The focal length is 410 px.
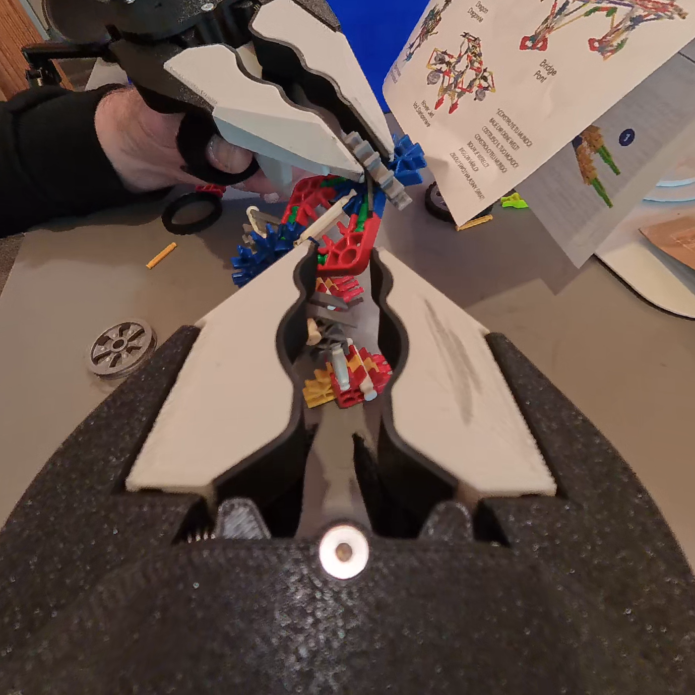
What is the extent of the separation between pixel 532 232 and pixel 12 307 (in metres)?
0.346

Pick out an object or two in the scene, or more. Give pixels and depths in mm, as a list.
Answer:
- red connector [348, 249]: 139 mm

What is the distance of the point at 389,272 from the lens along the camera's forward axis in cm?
11.6

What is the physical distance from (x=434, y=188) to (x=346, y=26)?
146 mm

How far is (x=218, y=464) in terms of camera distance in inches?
2.71

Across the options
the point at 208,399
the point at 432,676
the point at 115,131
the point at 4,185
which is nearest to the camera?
the point at 432,676

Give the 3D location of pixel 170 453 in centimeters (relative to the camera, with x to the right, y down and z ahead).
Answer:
(-2.9, 1.7, 7.1)

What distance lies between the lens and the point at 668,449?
0.574 ft

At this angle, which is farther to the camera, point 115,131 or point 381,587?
point 115,131

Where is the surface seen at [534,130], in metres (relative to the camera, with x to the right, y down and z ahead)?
(0.065, -0.076, 0.131)

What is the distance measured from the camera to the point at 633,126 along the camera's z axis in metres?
0.157

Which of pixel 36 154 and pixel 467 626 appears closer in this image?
pixel 467 626

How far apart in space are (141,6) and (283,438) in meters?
0.211

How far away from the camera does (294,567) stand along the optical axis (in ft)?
0.178

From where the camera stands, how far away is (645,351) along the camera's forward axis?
19.8 cm

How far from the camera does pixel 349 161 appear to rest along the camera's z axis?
136 millimetres

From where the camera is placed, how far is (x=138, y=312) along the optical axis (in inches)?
10.01

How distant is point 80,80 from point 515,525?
4.543ft
